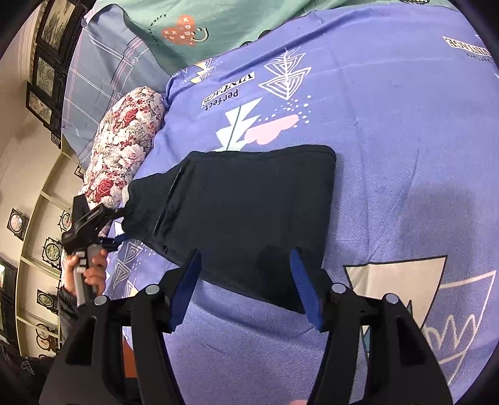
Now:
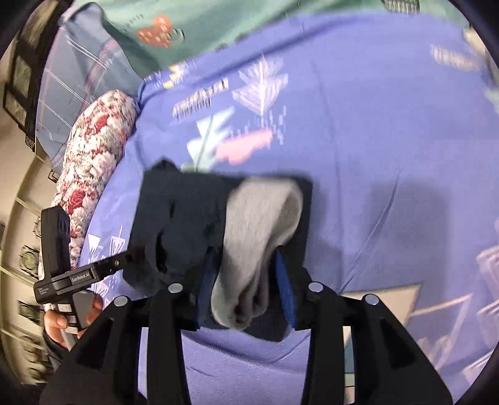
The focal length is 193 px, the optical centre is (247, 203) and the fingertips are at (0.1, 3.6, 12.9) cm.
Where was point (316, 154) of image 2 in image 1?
[339, 133]
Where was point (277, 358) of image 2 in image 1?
[300, 332]
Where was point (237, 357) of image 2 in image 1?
[257, 331]
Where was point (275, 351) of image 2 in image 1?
[298, 325]
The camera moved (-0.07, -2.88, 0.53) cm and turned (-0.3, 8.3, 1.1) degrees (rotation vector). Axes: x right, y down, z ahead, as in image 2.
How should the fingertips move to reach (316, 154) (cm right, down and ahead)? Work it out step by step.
Match in image 1: (339, 133)
Lens distortion: too large to triangulate
Estimated depth ≈ 20.1 cm
Right of the camera ≈ 7.8 cm
Down from the camera ≈ -5.4 cm
From the fingertips = (right, down, depth) - fingertips = (7.8, -5.4, 20.1) - (0.1, 3.6, 12.9) = (7.7, -9.0, 7.2) cm
Between the fingers? no
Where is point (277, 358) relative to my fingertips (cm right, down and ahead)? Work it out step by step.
Match in image 1: (300, 332)
Lens distortion: too large to triangulate
Estimated depth ≈ 12.1 cm
Right of the camera ≈ 2.6 cm
Down from the camera ≈ 13.0 cm
From the fingertips = (right, down, depth) - fingertips = (2.6, 13.0, 12.1) - (0.1, 3.6, 12.9) = (2.5, 9.4, -0.8) cm
Between the fingers? no
